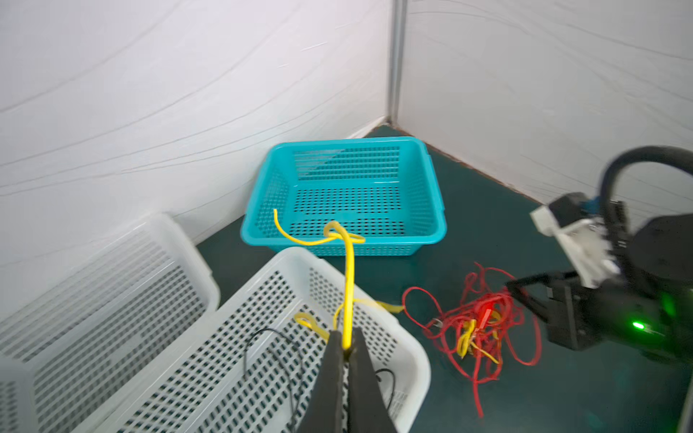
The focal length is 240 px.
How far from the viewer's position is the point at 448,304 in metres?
0.42

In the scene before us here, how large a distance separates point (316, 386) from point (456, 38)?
684 millimetres

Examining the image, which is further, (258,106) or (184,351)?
(258,106)

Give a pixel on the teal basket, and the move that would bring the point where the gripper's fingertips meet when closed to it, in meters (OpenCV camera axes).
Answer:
(393, 241), offset (0.082, -0.002, 0.295)

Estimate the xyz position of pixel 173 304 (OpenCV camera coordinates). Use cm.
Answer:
(-32.1, 17.0, 46.0)

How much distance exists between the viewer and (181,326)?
435mm

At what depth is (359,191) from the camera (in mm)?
602

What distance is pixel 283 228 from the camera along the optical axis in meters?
0.55

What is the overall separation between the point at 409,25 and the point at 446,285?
1.949 feet

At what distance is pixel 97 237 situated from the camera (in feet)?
1.38

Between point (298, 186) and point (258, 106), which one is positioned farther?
point (298, 186)

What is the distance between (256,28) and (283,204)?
322 mm

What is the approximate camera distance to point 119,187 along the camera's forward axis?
0.41m

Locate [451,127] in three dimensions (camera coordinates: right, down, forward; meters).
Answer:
(0.304, -0.212, 0.676)

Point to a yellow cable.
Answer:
(351,277)

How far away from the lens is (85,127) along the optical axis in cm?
34.3

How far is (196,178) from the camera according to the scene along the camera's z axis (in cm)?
48.7

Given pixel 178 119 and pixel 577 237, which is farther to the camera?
pixel 178 119

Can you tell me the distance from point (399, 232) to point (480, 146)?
1.100 ft
